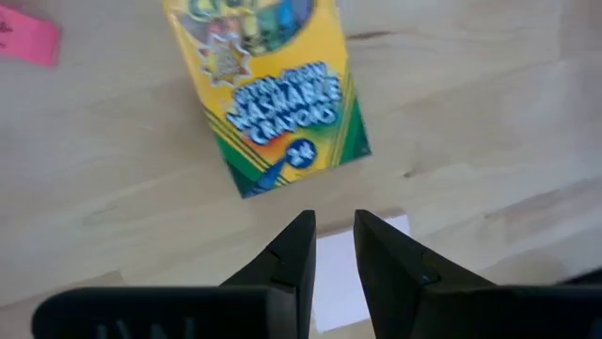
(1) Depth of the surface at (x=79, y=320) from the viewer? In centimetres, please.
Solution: 3.5 centimetres
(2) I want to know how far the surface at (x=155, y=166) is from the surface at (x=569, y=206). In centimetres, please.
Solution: 29.4 centimetres
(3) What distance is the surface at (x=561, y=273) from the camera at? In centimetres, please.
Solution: 25.4 centimetres
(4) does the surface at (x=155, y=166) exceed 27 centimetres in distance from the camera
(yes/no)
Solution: no
